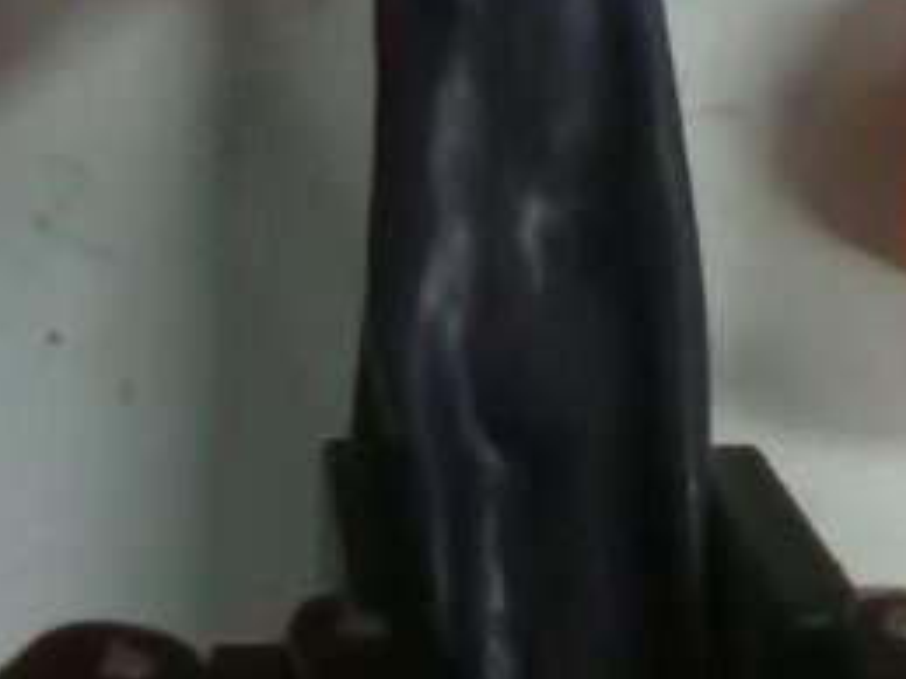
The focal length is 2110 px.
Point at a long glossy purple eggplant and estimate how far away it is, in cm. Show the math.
Pixel: (533, 260)
Edges: (375, 172), (678, 150)
Span in pixels = sqrt((678 - 375)**2 + (172 - 150)**2) = 304 px
True span ~ 2.5 cm
Depth = focal length * true span / span in pixels = 2110 * 2.5 / 304 = 17.4 cm
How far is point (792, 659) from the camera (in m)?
0.143
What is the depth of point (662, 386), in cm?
16.9
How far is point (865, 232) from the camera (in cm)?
25.4
